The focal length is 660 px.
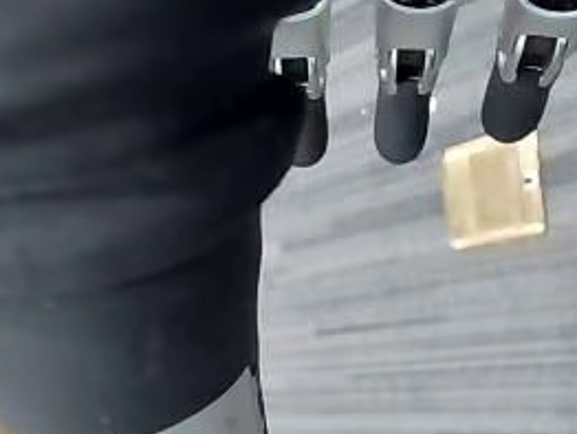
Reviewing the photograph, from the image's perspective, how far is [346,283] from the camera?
82.0cm

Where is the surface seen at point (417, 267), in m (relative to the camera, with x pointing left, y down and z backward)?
(-0.146, 0.057, -0.747)

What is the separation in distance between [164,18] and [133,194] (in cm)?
1.5

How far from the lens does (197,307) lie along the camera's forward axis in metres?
0.064

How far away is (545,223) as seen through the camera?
63.7 centimetres

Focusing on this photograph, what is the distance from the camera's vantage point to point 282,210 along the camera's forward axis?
0.909 m

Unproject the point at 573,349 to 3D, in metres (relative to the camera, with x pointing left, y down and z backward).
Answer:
(-0.272, 0.125, -0.612)

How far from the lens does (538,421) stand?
633 mm

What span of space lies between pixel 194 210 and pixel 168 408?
0.072ft

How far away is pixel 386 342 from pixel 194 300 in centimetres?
73.5

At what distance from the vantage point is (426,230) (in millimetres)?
740

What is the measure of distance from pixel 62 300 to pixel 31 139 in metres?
0.014

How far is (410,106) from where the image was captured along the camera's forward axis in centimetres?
18.8

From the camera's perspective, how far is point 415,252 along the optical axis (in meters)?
0.748

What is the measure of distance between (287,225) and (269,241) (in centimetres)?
4.2

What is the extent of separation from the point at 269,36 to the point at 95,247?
23 millimetres

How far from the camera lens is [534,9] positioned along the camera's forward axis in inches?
5.37

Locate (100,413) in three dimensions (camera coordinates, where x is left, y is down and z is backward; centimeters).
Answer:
(1.9, 1.9, -6.4)
